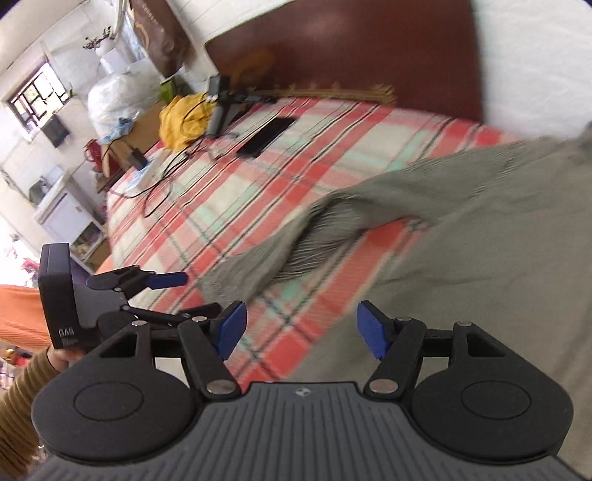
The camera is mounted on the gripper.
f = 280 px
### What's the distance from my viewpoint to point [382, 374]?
2.5 in

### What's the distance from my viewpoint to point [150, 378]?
2.2 in

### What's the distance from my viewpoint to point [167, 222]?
20.4 in

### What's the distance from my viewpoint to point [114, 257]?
21.2 in

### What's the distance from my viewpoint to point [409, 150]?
14.6 in

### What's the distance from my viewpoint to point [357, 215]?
11.9 in

